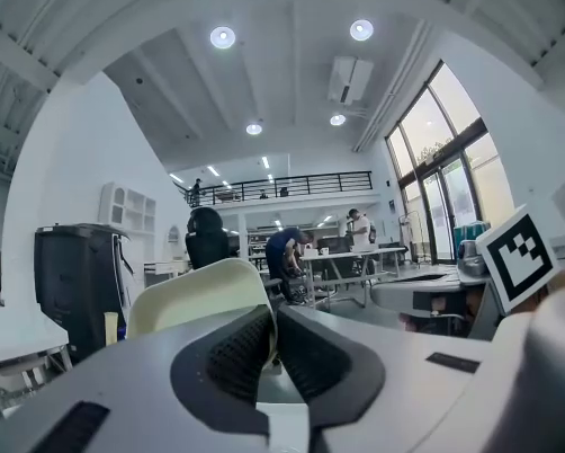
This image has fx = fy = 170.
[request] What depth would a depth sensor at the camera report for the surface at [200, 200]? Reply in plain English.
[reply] That's 6.54m.
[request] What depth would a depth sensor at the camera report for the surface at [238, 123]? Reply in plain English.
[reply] That's 5.93m.
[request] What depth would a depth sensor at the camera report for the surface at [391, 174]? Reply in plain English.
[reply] That's 4.94m.
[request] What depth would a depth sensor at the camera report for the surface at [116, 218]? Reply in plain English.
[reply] That's 1.82m.
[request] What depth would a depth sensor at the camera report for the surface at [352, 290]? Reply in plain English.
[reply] That's 2.91m.
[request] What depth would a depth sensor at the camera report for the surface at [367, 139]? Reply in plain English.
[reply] That's 5.52m.
